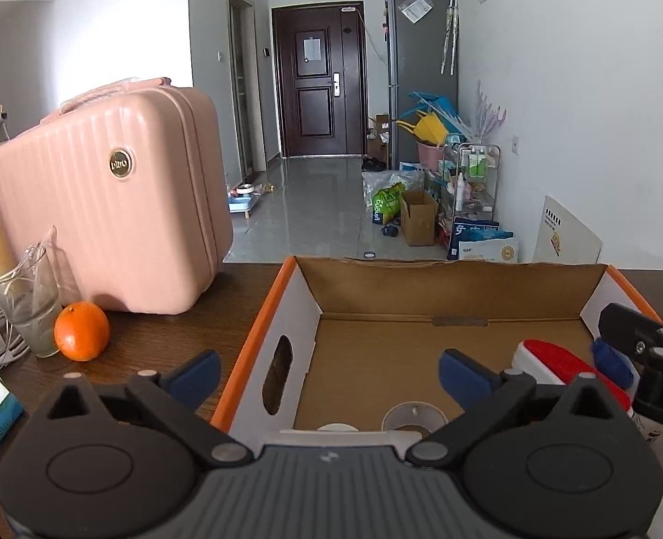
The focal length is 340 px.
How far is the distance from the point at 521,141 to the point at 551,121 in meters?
0.299

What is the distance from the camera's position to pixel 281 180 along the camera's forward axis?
3.559 meters

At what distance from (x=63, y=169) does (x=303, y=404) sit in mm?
311

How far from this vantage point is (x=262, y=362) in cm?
21.2

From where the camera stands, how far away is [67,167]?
24.7 centimetres

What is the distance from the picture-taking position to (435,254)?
6.427 ft

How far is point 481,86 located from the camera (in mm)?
1808

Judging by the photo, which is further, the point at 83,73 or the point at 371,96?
the point at 371,96

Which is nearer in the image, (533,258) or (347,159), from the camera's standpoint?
(533,258)

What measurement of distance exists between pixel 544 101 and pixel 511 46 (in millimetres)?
466

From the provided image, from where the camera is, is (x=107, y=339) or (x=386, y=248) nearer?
(x=107, y=339)

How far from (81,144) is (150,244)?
120 mm

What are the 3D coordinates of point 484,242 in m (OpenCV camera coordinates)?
(0.702, -0.125, 1.462)

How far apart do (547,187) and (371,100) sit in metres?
3.400

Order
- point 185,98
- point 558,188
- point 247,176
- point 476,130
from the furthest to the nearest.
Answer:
1. point 247,176
2. point 476,130
3. point 558,188
4. point 185,98

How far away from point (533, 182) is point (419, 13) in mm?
1804

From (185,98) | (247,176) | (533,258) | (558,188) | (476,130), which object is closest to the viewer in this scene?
(185,98)

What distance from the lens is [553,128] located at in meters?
1.053

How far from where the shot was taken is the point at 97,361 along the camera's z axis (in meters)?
0.283

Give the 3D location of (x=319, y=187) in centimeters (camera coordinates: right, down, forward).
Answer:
(-11.7, -80.2, 330.4)

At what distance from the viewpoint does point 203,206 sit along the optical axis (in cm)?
32.5

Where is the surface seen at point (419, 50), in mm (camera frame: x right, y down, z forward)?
(690, -1717, 2243)

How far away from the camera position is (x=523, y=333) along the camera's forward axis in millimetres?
298
